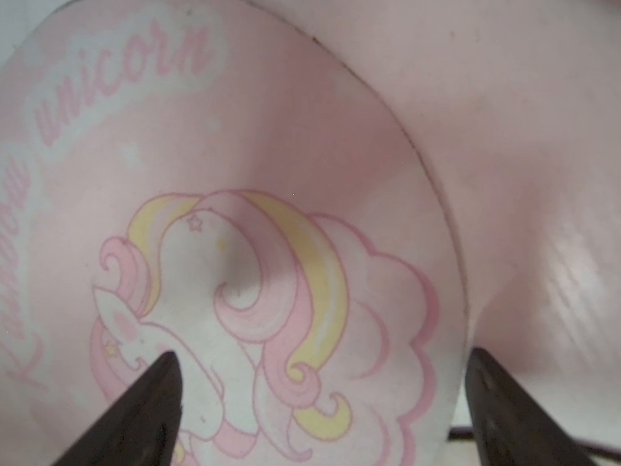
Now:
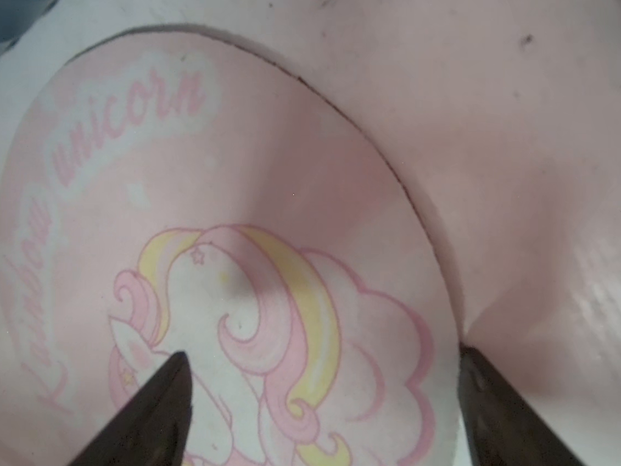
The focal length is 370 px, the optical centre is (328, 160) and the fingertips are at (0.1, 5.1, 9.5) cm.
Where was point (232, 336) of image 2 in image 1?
[229, 305]
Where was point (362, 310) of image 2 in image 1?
[371, 271]
